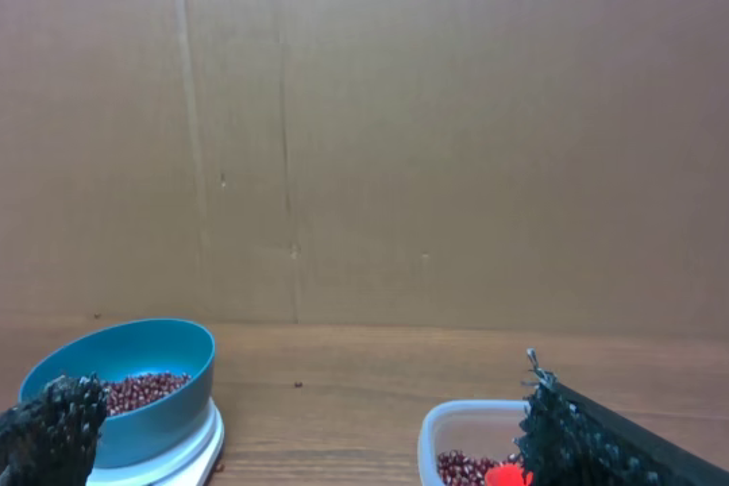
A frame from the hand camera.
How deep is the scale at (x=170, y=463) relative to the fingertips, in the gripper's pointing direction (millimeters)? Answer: In the pointing direction, the distance still to close between the jaws and the scale at (x=170, y=463) is 183 mm.
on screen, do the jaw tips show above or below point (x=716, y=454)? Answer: In the photo, the jaw tips are above point (x=716, y=454).
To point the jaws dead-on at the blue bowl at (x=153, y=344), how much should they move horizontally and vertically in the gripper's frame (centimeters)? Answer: The alignment correction needed for the blue bowl at (x=153, y=344) in the gripper's own frame is 18.4 cm to the left and 23.2 cm down.
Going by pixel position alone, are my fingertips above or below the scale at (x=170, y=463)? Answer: In the picture, the fingertips are above the scale at (x=170, y=463).
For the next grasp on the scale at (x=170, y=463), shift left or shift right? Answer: To line up with the scale at (x=170, y=463), the gripper must shift left.
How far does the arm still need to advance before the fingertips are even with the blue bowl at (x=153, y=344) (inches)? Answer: Only counting the approach direction, the blue bowl at (x=153, y=344) is forward of the fingertip plane by 12.4 in.
